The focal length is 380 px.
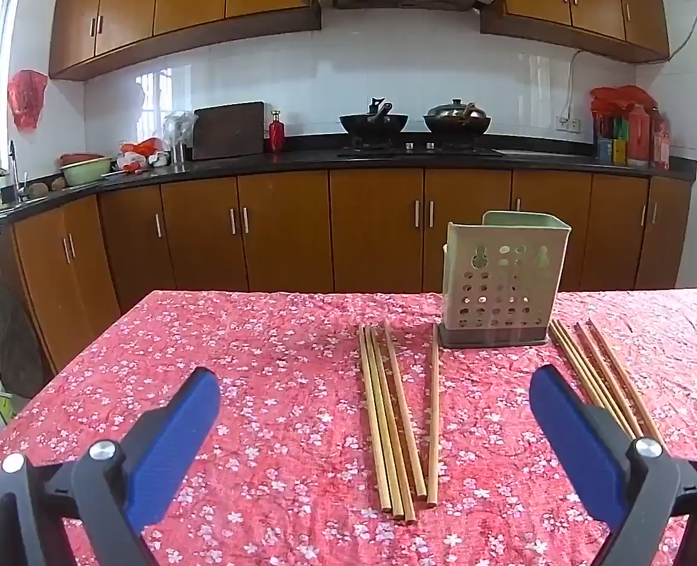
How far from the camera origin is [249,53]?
173.3cm

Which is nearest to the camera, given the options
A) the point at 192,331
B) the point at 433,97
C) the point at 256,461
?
the point at 256,461

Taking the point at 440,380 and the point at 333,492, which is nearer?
the point at 333,492

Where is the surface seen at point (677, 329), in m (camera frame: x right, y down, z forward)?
(0.465, 0.074, 0.377)

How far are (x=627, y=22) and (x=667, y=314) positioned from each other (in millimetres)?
1910

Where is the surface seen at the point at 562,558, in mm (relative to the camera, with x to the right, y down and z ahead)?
(128, 175, 157)

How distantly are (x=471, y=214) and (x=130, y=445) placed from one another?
1529 millimetres

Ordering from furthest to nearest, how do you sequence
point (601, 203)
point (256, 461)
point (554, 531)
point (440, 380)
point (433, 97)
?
point (433, 97) → point (601, 203) → point (440, 380) → point (256, 461) → point (554, 531)

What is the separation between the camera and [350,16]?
164.2cm

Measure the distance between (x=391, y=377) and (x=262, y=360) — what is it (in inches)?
5.53

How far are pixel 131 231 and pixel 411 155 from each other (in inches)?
51.46

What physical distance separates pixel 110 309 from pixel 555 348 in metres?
1.886

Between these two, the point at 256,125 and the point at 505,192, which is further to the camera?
the point at 256,125

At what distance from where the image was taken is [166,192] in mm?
1464

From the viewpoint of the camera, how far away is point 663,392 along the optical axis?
0.273m

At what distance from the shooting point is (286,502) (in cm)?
22.7

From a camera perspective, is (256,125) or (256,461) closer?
(256,461)

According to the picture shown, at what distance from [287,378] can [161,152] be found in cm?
198.2

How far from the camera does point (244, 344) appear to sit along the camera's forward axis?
426mm

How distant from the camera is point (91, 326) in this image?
4.729 feet

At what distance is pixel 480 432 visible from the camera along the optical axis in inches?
10.98

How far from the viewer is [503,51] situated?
165.9 cm

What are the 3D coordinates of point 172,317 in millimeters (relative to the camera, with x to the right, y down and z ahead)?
(-250, 50, 488)
